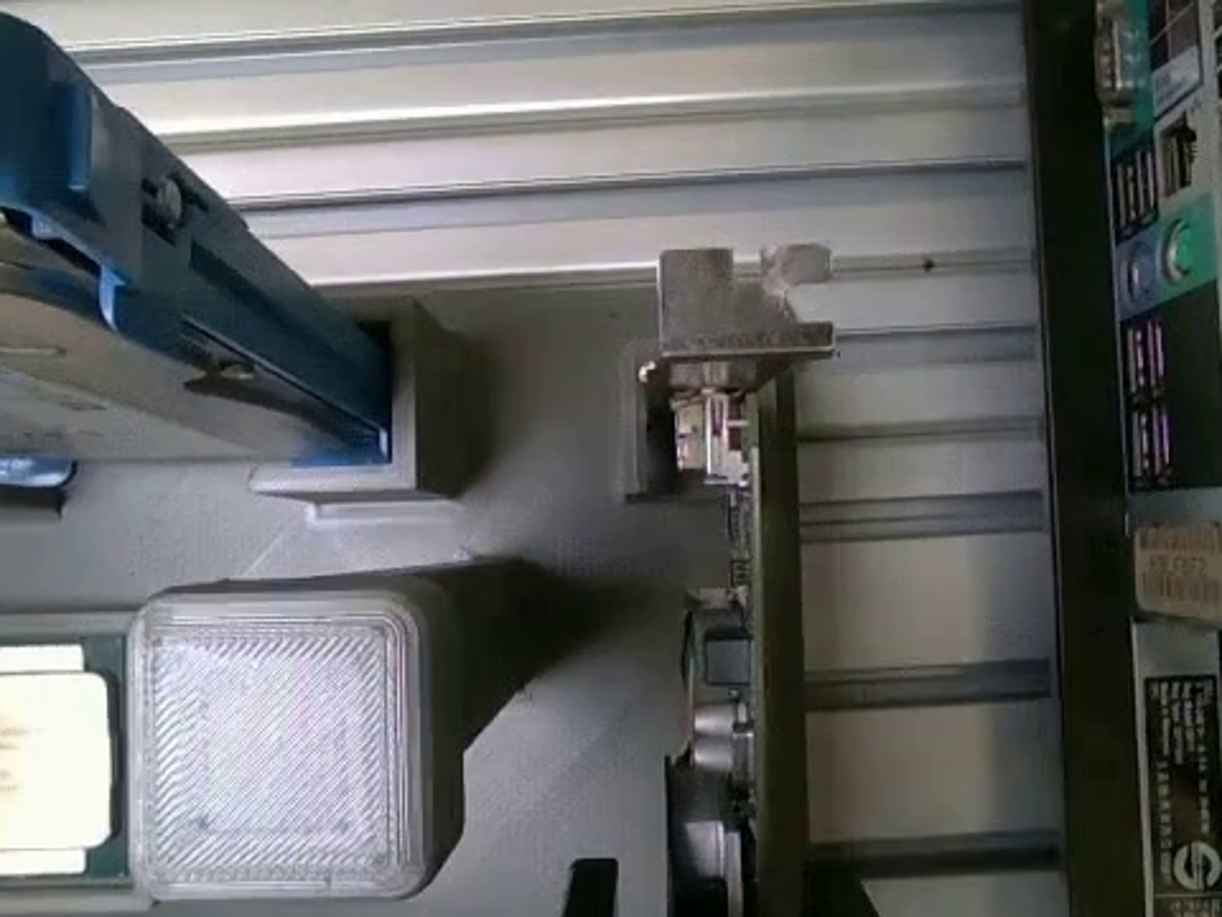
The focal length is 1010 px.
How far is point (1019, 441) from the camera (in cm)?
23.7
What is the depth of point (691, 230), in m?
0.241
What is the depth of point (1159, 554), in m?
0.203
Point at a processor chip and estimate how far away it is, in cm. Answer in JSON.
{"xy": [16, 775], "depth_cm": 21.4}
